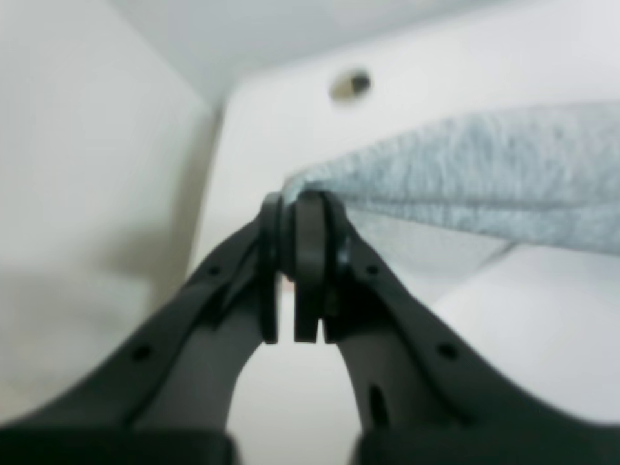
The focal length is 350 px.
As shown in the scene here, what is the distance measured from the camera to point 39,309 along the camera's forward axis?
1.337 ft

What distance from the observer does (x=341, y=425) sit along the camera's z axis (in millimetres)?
346

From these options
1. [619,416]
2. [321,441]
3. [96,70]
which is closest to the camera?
[619,416]

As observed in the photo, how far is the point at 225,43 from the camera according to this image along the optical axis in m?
0.557

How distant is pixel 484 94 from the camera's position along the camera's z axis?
40.3 centimetres

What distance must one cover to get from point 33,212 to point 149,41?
1.059 feet

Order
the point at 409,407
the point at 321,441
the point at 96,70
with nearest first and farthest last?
the point at 409,407, the point at 321,441, the point at 96,70

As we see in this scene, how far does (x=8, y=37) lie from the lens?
39.6 cm

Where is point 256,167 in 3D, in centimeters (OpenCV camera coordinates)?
(-8.2, -9.8, 52.8)

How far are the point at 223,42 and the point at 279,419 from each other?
1.793ft

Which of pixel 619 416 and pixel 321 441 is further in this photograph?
pixel 321 441

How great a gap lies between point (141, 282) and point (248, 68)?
39.2cm

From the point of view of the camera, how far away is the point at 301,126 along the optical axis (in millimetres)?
520

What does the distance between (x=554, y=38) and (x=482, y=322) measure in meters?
0.322

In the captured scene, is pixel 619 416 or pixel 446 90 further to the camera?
pixel 446 90

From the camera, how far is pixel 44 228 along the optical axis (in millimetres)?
414

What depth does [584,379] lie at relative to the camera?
0.255m

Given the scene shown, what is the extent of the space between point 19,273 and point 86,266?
0.075 meters

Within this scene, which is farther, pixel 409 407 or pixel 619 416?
pixel 619 416

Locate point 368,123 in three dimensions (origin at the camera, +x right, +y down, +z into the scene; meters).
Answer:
(0.076, -0.143, 0.465)

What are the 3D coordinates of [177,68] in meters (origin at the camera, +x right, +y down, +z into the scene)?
(-0.223, -0.276, 0.583)

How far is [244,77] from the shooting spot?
0.614 metres

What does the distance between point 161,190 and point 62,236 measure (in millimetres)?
156
